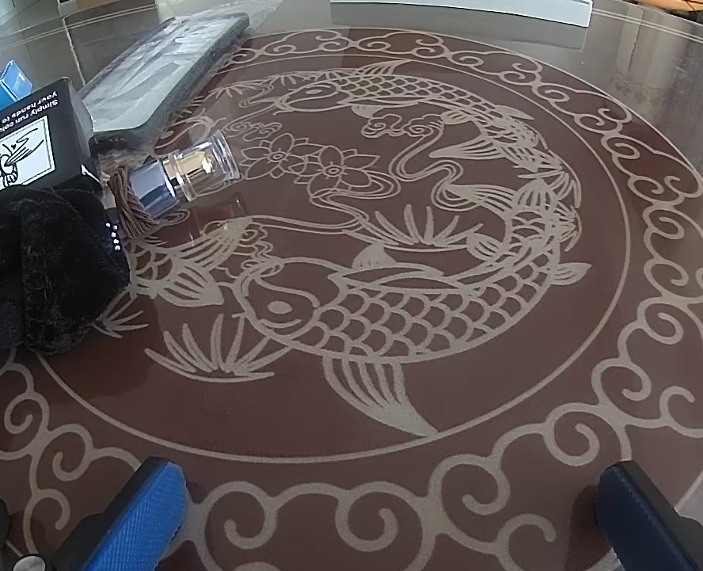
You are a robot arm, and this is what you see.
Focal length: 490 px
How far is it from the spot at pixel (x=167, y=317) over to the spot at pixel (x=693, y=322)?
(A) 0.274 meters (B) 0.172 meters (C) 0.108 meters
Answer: B
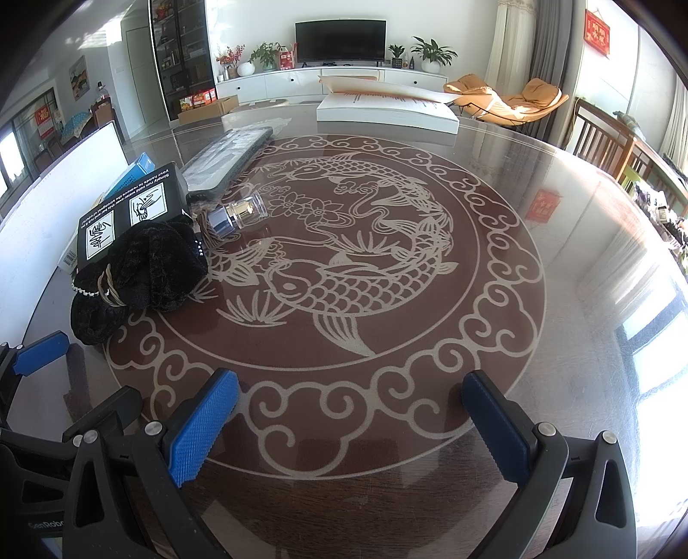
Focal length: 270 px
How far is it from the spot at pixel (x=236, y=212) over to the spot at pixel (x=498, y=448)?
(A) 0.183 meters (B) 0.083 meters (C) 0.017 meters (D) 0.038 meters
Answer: A
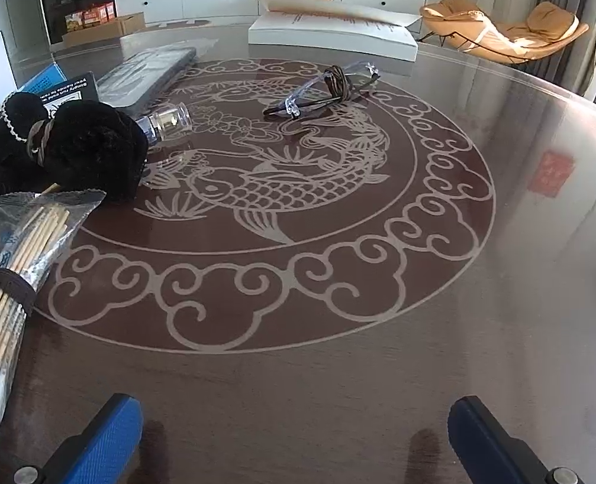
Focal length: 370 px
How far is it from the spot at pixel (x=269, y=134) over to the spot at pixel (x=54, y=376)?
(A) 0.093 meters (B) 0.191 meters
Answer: B
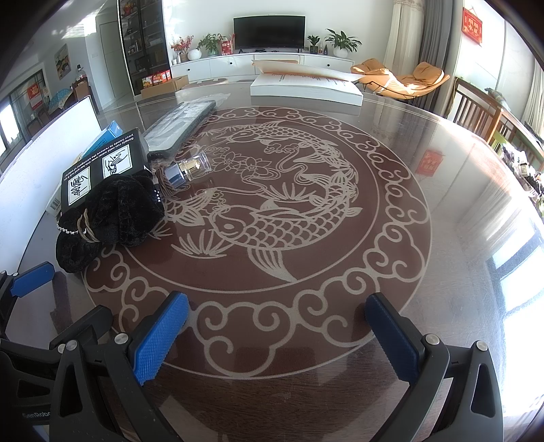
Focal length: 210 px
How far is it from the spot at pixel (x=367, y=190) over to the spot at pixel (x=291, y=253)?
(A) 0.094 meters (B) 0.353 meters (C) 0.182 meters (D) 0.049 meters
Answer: A
